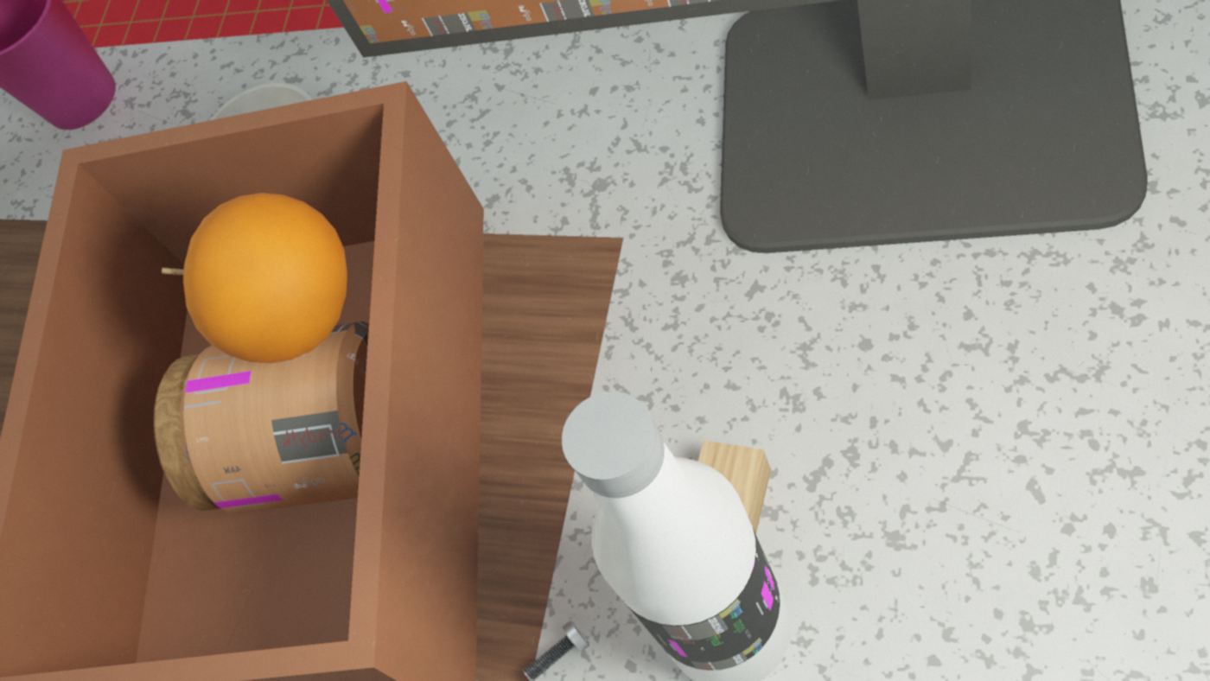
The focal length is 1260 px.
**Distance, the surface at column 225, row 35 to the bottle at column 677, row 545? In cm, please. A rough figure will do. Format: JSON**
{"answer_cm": 166}

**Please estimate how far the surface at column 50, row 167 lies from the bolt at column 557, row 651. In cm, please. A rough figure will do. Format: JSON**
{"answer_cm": 51}

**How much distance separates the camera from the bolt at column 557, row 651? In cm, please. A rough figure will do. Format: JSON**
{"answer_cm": 60}

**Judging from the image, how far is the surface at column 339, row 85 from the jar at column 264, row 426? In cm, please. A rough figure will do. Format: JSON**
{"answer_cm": 30}

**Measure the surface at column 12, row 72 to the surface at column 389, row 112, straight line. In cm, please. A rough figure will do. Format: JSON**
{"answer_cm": 32}

